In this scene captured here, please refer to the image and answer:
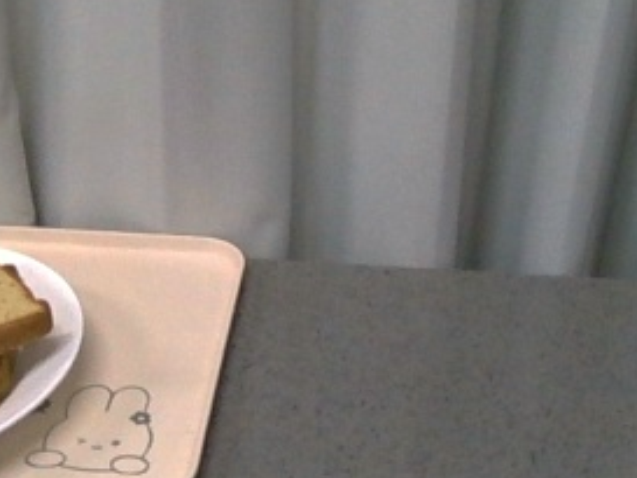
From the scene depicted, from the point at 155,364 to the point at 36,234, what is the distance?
18.1 centimetres

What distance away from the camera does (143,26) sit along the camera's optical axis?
59.9 centimetres

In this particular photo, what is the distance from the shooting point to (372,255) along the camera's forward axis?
2.282ft

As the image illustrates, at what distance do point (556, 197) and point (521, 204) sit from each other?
0.03m

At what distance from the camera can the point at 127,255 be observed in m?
0.69

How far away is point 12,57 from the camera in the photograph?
63.0cm

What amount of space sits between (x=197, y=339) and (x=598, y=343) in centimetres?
25.9

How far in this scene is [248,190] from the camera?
2.199 feet

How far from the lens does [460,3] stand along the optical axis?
1.949ft

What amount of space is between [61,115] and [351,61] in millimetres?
205

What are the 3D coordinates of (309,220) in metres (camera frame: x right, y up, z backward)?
(-0.008, 0.014, -0.691)

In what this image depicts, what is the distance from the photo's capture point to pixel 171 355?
58.1 centimetres

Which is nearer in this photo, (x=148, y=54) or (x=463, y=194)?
(x=148, y=54)

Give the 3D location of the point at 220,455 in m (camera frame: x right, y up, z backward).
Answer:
(-0.054, -0.120, -0.508)

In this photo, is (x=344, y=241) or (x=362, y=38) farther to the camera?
(x=344, y=241)

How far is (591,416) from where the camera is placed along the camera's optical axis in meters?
0.55

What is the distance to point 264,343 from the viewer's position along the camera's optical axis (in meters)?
0.60

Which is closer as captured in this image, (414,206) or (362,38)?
(362,38)

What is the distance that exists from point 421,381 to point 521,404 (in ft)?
0.20

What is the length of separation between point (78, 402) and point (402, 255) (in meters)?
0.27

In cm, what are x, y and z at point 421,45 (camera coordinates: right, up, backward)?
(6.5, 12.5, -60.9)
